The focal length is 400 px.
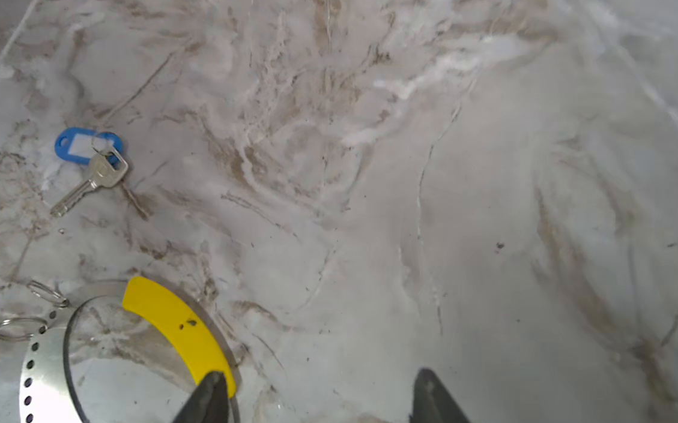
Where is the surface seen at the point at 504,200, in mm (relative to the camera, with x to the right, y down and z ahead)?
(92, -7, 233)

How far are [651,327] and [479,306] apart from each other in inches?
3.08

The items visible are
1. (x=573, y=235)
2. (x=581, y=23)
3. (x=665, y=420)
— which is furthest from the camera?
(x=581, y=23)

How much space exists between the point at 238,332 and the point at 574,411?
0.525 feet

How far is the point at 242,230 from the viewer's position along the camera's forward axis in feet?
0.777

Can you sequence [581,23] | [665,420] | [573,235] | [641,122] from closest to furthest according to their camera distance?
[665,420] → [573,235] → [641,122] → [581,23]

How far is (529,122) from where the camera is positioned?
24.9 centimetres

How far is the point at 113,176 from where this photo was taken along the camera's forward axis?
25.3cm

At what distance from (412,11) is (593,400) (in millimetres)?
243

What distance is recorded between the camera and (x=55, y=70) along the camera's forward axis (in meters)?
0.293

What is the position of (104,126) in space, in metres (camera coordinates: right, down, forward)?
(-0.164, -0.056, 0.270)

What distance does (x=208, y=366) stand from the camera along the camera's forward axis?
208 mm

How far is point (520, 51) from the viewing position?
0.882ft

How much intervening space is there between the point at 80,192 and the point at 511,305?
260 millimetres

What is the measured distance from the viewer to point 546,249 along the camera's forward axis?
0.729 ft

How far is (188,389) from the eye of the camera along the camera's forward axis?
0.209 m

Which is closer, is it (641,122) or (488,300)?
(488,300)

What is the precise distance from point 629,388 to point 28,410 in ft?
0.948

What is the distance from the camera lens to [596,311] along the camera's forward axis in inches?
8.29

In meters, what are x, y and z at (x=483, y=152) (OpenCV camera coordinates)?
(0.086, -0.034, 0.244)

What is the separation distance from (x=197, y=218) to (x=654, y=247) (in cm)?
24.8
